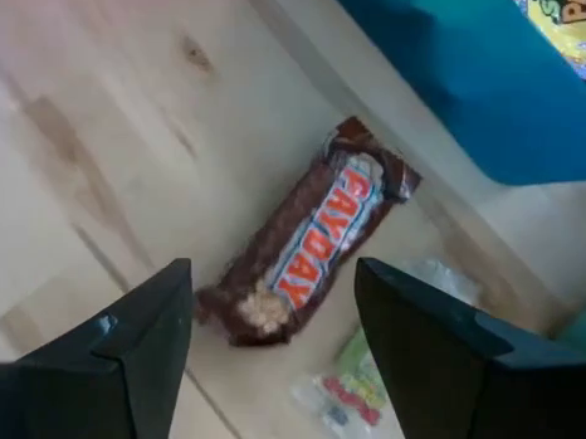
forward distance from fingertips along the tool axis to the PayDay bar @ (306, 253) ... 0.04 m
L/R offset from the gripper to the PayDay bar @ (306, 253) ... right by 0.01 m
